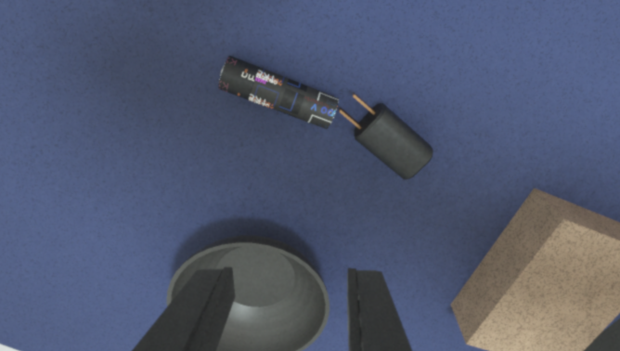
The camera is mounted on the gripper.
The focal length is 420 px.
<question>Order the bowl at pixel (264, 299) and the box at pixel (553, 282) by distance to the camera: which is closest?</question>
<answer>The box</answer>
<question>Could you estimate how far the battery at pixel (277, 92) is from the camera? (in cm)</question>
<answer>About 24.8 centimeters</answer>
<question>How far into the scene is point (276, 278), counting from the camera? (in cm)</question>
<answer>About 33.2 centimeters</answer>
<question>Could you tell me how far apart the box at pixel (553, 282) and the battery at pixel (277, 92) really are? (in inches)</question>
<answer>About 9.0 inches</answer>
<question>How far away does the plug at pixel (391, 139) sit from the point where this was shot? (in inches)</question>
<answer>About 10.1 inches</answer>
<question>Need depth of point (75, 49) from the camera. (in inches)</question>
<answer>About 10.2 inches</answer>
